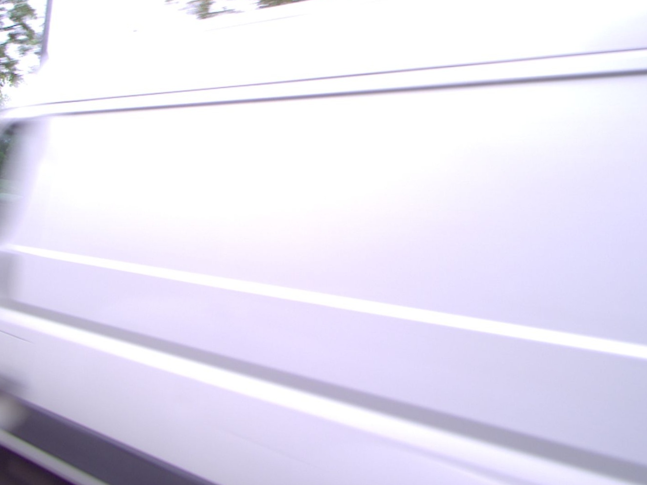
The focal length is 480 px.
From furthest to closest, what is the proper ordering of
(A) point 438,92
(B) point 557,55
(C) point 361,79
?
(C) point 361,79 > (A) point 438,92 > (B) point 557,55

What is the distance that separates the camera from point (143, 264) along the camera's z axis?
1.94 m

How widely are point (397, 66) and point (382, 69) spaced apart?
0.05 m

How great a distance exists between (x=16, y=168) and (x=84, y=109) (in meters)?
0.49

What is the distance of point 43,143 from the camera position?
235 centimetres

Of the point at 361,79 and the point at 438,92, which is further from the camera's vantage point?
the point at 361,79

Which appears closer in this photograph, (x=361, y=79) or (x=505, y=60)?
(x=505, y=60)

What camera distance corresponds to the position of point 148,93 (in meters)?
2.08

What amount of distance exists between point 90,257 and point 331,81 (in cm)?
127

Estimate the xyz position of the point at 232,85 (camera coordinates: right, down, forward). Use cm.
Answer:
(-36, -60, 189)

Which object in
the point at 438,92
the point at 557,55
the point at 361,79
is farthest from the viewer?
the point at 361,79

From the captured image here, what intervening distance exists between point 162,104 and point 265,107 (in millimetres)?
521

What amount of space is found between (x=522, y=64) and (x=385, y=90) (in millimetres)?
468

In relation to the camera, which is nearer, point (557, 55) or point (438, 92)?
point (557, 55)

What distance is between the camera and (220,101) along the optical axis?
189 centimetres

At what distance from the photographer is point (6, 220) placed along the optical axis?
2325 mm

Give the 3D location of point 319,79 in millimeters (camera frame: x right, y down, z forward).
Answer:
(-16, -537, 1665)

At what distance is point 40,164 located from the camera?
7.58 ft

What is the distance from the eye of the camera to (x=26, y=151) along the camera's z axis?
2359 millimetres

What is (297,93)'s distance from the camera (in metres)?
1.70

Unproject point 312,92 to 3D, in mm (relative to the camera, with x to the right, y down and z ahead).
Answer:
(-42, -487, 1638)

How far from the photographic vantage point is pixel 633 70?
3.95 feet

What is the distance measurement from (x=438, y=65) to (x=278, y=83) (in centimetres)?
62
